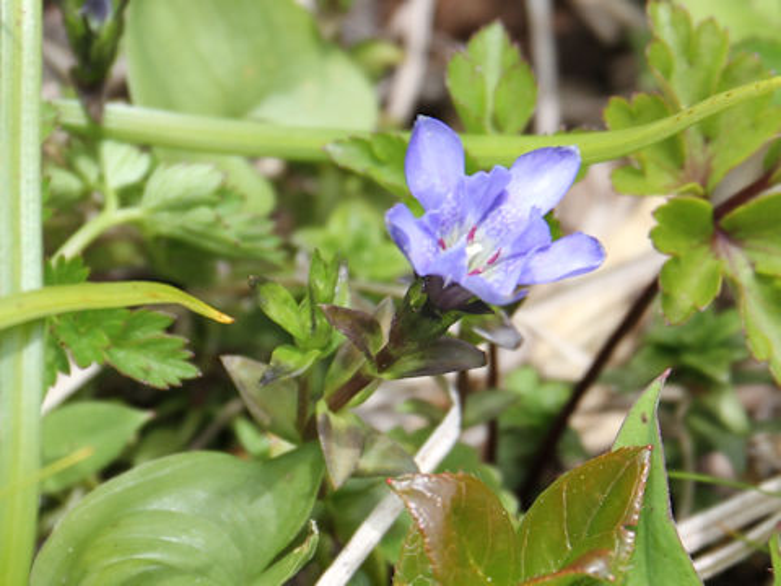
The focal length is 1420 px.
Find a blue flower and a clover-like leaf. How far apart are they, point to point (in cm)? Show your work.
Blue flower: pixel (487, 218), depth ≈ 12.7 cm
Clover-like leaf: pixel (687, 256), depth ≈ 14.7 cm
Gap in the image plane ≈ 2.2 cm
Depth gap = 14.7 - 12.7 = 2.0 cm
Distance = sqrt(gap in the image plane^2 + depth gap^2) = sqrt(2.2^2 + 2.0^2) = 3.0 cm
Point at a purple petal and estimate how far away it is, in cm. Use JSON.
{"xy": [433, 161], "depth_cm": 12.4}
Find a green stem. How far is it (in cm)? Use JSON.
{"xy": [96, 230], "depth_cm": 15.8}
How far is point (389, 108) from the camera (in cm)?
22.9
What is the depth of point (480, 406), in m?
0.166
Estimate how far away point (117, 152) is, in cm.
16.2
